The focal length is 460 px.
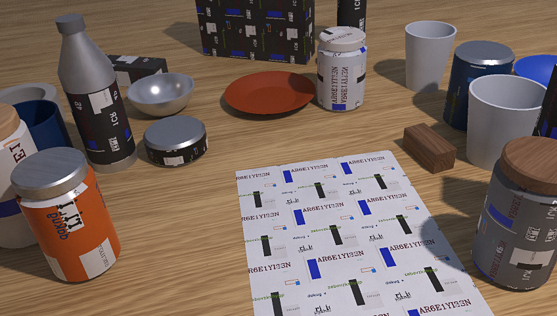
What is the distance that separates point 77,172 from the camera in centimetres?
40.5

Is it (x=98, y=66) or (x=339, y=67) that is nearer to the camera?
(x=98, y=66)

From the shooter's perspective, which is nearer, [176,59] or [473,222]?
[473,222]

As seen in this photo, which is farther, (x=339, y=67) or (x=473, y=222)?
(x=339, y=67)

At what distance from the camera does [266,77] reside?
2.583ft

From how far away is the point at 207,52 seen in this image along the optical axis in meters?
0.905

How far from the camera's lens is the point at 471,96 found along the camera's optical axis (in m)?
0.537

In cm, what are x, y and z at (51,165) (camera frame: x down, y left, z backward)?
(0.7, 20.5, -41.2)

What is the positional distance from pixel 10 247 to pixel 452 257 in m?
0.469

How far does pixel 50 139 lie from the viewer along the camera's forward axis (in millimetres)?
587

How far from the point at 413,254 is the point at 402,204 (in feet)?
0.250

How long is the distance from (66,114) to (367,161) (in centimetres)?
49.2

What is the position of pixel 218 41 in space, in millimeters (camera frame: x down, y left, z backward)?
(-226, 116, -882)

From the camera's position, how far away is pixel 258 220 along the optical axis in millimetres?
519

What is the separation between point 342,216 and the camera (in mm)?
517

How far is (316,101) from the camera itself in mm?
736

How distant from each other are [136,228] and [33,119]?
0.254 m
